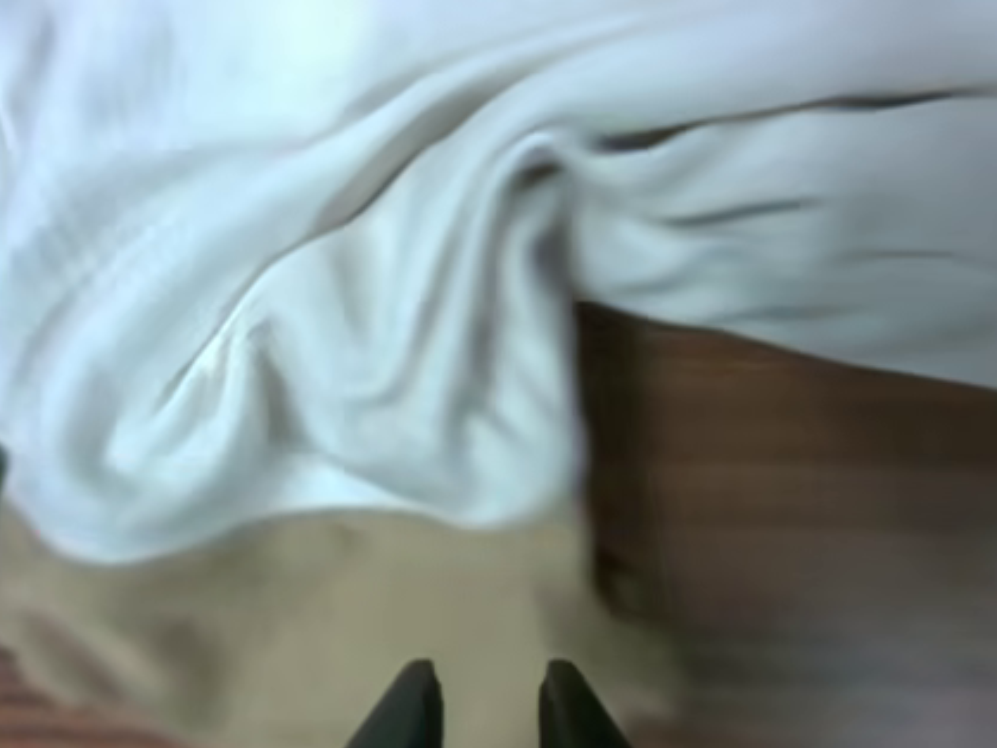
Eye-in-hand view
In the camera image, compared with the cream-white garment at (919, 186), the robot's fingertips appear lower.
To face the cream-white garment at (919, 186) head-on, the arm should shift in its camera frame up.
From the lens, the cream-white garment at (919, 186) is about 12.6 cm away.
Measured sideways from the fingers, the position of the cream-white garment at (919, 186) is 7.0 cm to the right.
